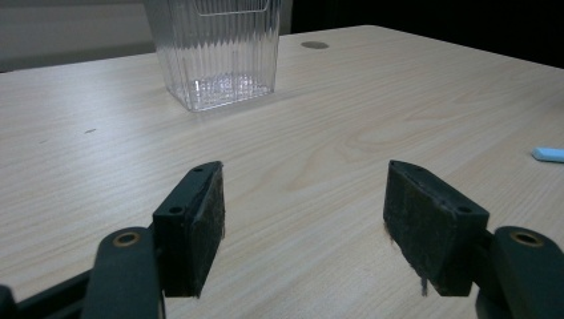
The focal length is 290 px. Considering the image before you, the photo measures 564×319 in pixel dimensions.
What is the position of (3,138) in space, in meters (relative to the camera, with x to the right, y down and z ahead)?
(-0.218, -0.016, 0.224)

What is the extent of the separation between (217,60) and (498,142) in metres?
0.255

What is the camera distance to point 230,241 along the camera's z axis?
153mm

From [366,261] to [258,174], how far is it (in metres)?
0.090

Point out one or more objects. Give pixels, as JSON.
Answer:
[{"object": "clear ribbed cup", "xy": [217, 53]}]

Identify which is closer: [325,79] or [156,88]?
[156,88]

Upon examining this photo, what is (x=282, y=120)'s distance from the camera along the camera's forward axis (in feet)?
0.879

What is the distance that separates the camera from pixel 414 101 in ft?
1.028

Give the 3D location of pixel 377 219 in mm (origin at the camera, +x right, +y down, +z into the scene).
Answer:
(56, 35, 170)

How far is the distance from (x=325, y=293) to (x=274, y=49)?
23.3cm

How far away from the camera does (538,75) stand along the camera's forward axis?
1.332ft

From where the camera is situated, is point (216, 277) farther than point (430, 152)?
No

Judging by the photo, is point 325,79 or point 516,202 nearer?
point 516,202

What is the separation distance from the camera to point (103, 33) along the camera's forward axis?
1.277 m

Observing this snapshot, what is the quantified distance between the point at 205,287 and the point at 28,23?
1.495 meters

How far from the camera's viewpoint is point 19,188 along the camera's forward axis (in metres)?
0.180

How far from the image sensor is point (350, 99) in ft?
1.029

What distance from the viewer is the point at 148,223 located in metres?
0.160
